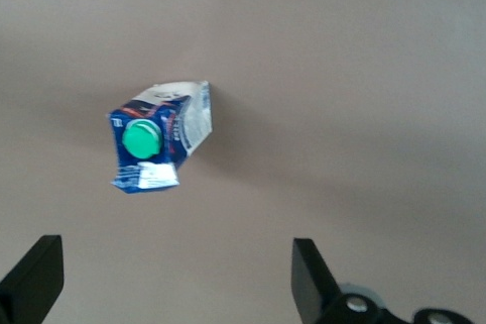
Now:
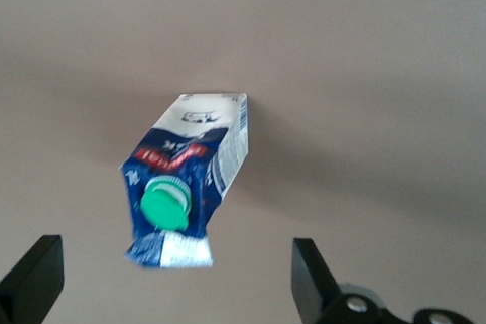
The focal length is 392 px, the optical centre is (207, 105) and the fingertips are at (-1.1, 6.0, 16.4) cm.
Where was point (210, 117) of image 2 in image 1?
[176, 93]
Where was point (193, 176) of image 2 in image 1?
[161, 119]
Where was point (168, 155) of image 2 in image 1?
[144, 112]
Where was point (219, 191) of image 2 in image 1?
[185, 148]
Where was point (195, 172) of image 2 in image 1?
[163, 114]
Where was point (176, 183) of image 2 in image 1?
[150, 123]
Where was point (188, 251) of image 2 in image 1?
[160, 176]
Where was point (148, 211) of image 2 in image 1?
[129, 144]
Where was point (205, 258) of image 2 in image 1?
[174, 180]
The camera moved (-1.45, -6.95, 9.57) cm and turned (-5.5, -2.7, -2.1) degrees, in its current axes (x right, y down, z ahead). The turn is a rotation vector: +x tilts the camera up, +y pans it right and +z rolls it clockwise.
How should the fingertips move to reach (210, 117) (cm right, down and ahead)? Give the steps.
Same point in image 1: (176, 93)
Lens distortion: small
Corrected for the turn = (176, 93) rotated by (5.5, 2.7, 2.1) degrees = (196, 54)
Disparity in y = 54 - 117 = -63 px
Pixels from centre = 54 - 105 = -51 px
Depth = (focal length * move down - pixels from centre * move ahead) / disparity = (392 * (-6.95) - (-51) * 9.57) / (-63) = (-2724.4 - (-488.07)) / (-63) = -2236.33 / (-63) = 35.5 cm
Right of the camera = (x - centre x) * depth / focal length = (210 - 207) * 35.5 / 392 = 0.3 cm
Down from the camera = (y - centre y) * depth / focal length = (117 - 105) * 35.5 / 392 = 1.1 cm
From the fingertips = (right, down, depth) - fingertips = (0.3, 1.1, 35.5) - (-1.1, 6.0, 16.4) = (1.4, -4.9, 19.1) cm
Between the fingers? no
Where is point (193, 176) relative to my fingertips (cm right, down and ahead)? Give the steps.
Same point in image 1: (161, 119)
Lens distortion: small
Corrected for the turn = (161, 119) rotated by (5.5, 2.7, 2.1) degrees = (180, 80)
Disparity in y = 80 - 176 = -96 px
Pixels from centre = 80 - 105 = -25 px
Depth = (focal length * move down - pixels from centre * move ahead) / disparity = (392 * (-6.95) - (-25) * 9.57) / (-96) = (-2724.4 - (-239.25)) / (-96) = -2485.15 / (-96) = 25.9 cm
Right of the camera = (x - centre x) * depth / focal length = (193 - 207) * 25.9 / 392 = -0.9 cm
Down from the camera = (y - centre y) * depth / focal length = (176 - 105) * 25.9 / 392 = 4.7 cm
From the fingertips = (right, down, depth) - fingertips = (-0.9, 4.7, 25.9) - (-1.1, 6.0, 16.4) = (0.2, -1.3, 9.5) cm
Between the fingers? no
